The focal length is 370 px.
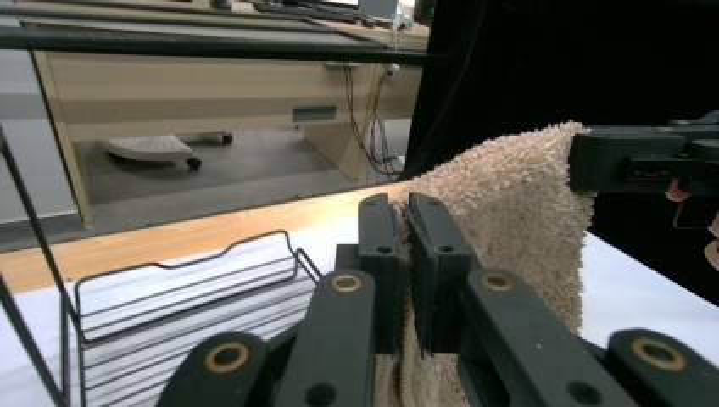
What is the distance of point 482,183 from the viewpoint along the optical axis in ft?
0.469

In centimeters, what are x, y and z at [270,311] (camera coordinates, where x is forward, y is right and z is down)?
(37.3, -9.1, 10.9)

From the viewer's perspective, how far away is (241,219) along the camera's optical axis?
0.524 meters

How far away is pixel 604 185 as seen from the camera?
163mm

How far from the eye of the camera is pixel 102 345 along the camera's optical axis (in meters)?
0.314

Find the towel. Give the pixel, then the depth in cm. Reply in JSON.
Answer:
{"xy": [516, 223], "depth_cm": 16.0}

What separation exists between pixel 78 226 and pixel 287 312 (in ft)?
4.287

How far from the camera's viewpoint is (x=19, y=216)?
46.33 inches

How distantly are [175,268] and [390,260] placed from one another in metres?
0.391

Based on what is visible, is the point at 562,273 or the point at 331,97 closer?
the point at 562,273

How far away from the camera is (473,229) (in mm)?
143

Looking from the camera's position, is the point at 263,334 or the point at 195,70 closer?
the point at 263,334

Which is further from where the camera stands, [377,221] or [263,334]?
[263,334]

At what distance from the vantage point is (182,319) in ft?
1.142

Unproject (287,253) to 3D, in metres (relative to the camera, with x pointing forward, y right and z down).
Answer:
(0.452, -0.089, 0.061)

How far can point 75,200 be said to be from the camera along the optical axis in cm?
125.6

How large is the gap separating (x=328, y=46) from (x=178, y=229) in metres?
0.856

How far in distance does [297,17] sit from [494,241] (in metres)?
1.559
